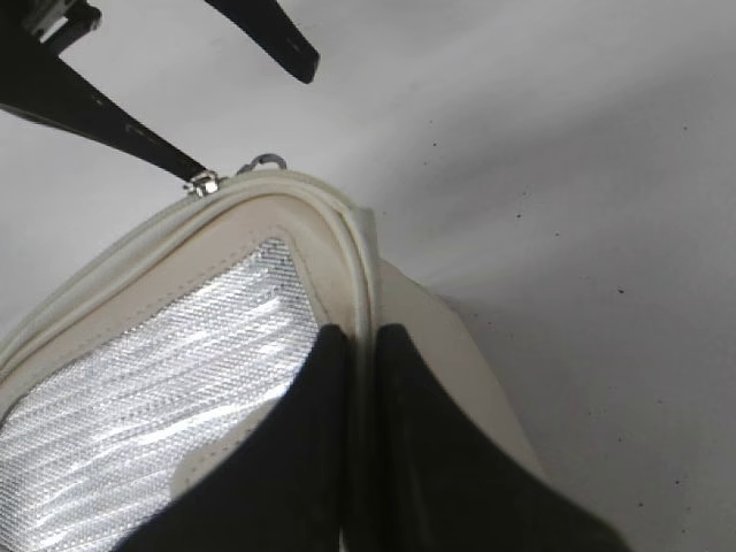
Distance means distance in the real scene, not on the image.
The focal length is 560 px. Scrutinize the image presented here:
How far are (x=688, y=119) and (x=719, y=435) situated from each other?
12.1cm

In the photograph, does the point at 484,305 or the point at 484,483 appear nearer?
the point at 484,483

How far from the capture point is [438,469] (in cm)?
7.0

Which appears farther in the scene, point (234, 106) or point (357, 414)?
point (234, 106)

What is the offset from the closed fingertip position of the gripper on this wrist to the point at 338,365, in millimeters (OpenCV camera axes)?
(-4, -6, -23)

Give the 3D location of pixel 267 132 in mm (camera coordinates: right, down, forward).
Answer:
(-56, -67, 309)

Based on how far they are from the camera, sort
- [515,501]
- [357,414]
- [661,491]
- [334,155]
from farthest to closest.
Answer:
[334,155] > [661,491] > [357,414] > [515,501]

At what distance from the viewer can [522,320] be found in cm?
22.7

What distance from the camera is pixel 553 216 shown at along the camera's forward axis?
0.24 metres

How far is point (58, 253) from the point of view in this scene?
13.30 inches

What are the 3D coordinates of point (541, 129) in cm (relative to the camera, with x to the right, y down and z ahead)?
(7.5, -5.6, 25.0)

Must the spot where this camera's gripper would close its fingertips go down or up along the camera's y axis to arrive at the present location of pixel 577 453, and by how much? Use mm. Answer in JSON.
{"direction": "down", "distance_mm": 46}

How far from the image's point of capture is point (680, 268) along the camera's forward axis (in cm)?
21.2

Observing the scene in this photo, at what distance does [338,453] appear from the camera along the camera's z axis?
7.9 cm

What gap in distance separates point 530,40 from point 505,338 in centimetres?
14.1

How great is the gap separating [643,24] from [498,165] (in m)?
0.09

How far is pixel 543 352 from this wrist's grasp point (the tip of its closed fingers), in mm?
121

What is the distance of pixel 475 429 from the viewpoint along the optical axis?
8.0 centimetres

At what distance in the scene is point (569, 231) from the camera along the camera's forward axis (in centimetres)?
23.1

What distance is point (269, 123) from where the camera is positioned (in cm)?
31.1

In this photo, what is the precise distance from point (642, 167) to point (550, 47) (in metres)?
0.07

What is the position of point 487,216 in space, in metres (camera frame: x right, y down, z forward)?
(0.051, -0.017, 0.247)

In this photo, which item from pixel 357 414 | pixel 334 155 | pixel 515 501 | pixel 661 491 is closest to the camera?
pixel 515 501

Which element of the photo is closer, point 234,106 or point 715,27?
point 715,27

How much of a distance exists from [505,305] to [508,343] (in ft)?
0.05

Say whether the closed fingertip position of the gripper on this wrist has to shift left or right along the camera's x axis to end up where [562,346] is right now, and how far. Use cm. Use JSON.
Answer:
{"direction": "right", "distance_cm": 7.5}

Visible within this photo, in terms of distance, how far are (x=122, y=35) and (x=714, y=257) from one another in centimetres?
37.3
